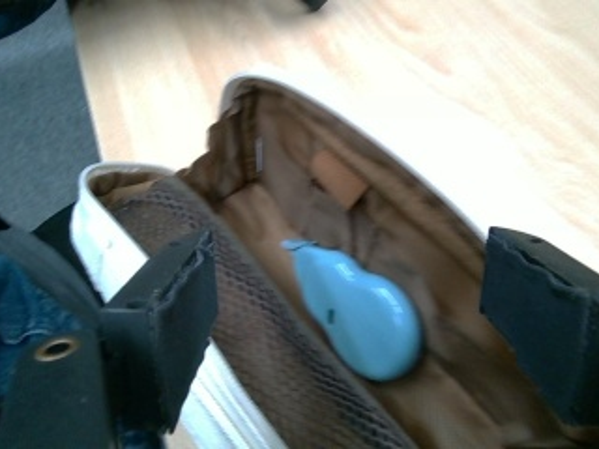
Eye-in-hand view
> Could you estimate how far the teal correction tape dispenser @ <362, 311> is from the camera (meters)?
About 0.190 m
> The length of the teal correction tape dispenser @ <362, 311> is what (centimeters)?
About 7.3 cm
